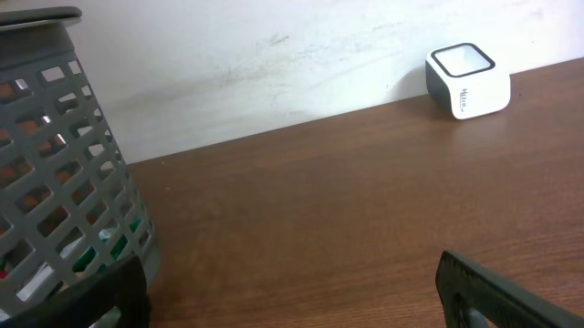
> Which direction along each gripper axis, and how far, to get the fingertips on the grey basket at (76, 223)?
left 0.180 m, down 0.078 m, forward 0.125 m
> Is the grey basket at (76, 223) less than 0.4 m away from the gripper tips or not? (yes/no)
yes
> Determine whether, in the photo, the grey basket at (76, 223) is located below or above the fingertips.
above
